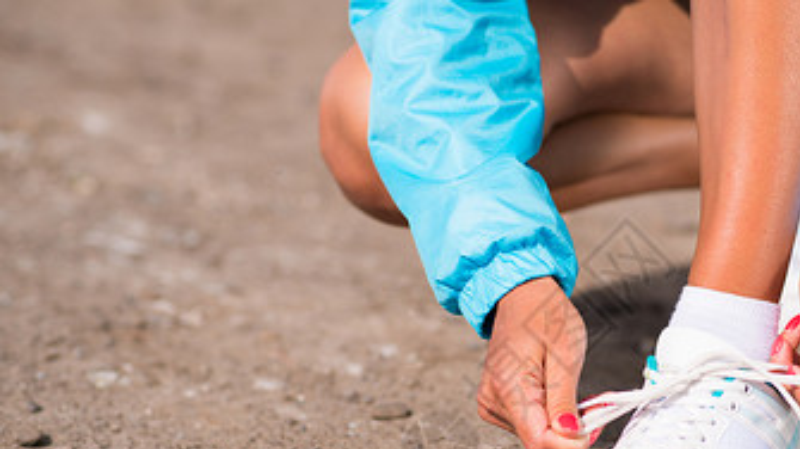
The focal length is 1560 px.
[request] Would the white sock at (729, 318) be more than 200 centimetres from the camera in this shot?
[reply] nope
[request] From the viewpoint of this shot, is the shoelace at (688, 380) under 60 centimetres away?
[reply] nope
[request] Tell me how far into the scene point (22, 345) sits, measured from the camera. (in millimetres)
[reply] 1297 millimetres
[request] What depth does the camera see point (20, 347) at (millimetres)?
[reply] 1292 millimetres
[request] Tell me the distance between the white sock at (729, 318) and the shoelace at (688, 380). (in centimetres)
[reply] 4.8 centimetres
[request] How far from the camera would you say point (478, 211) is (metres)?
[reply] 1.002 metres
